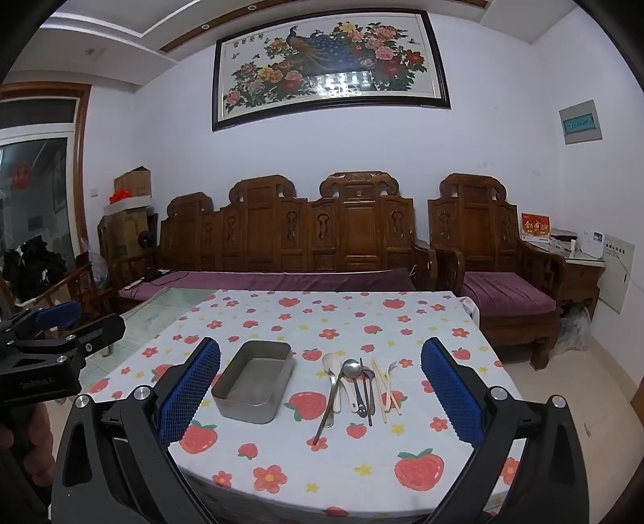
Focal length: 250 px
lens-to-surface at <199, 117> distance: 1.63 m
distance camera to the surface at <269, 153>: 1.63 m
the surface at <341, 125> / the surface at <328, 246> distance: 0.85 m
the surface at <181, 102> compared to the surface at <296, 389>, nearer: the surface at <296, 389>
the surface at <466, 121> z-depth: 1.27 m
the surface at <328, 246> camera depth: 1.62 m
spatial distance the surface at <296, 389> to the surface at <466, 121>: 1.85 m
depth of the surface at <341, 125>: 1.48 m
